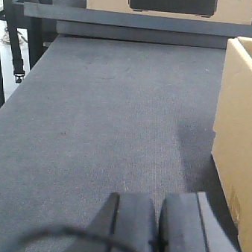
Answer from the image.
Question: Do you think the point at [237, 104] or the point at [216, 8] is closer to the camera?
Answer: the point at [237, 104]

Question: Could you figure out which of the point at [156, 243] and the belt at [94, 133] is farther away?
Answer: the belt at [94, 133]

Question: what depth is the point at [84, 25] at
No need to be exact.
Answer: 1041 millimetres

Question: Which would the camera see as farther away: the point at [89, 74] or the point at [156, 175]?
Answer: the point at [89, 74]

